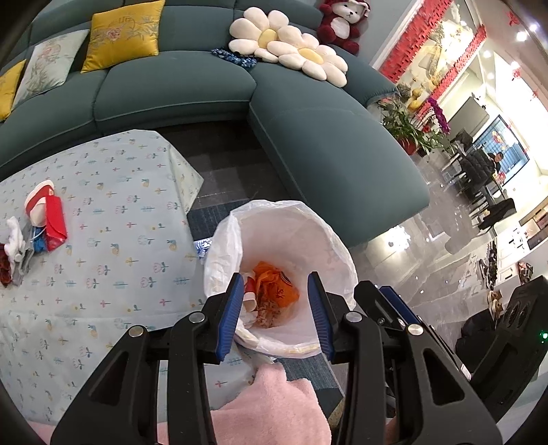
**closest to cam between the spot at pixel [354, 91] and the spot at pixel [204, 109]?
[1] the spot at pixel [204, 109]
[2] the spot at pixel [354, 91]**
[1]

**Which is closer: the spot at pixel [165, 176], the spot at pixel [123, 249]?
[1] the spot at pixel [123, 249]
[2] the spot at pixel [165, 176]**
[1]

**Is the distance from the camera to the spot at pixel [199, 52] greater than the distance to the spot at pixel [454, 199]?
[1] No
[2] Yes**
[1]

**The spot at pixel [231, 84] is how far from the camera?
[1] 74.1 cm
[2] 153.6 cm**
[1]

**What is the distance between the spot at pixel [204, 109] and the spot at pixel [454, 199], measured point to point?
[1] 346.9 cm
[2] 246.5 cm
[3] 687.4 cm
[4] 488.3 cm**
[1]

